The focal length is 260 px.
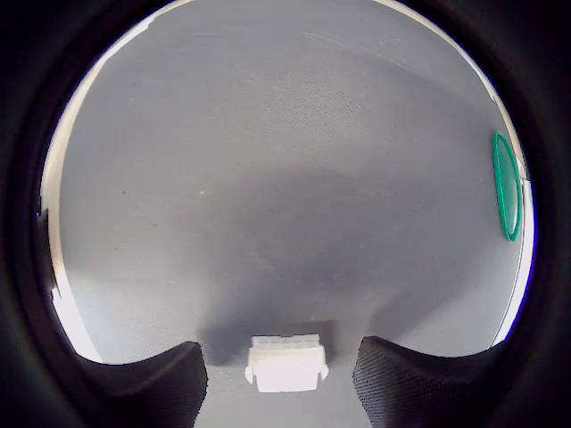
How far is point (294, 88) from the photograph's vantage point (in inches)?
3.02

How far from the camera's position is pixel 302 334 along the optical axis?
83 mm

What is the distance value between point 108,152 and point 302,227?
88 millimetres

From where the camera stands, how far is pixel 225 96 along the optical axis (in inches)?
2.95

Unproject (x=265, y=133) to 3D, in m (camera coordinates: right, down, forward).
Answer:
(-0.007, -0.028, 0.077)

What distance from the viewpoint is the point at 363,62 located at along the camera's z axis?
0.255ft

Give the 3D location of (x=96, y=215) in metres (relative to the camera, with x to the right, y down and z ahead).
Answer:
(-0.082, -0.002, 0.072)

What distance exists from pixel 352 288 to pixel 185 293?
59 millimetres

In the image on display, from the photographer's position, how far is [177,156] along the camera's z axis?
7.5 centimetres

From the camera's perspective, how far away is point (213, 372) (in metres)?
0.081

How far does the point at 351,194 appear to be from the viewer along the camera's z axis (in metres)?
0.081

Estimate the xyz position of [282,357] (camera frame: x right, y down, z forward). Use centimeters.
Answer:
(-0.2, 4.6, 7.3)

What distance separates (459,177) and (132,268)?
0.144m

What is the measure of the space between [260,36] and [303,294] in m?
0.105

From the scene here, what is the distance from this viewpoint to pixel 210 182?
0.077 m

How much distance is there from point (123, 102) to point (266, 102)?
70 mm

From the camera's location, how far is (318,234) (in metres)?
0.081
